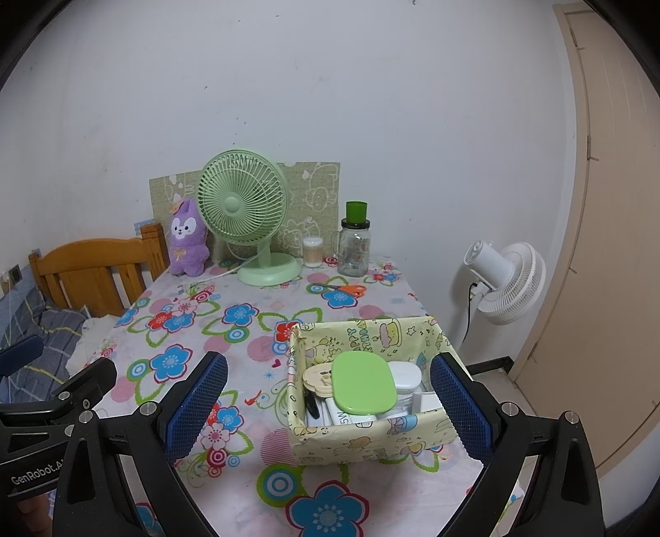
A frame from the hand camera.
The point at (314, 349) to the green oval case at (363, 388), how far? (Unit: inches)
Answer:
3.8 in
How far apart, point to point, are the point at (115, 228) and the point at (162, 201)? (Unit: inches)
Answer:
9.5 in
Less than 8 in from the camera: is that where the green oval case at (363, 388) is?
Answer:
no
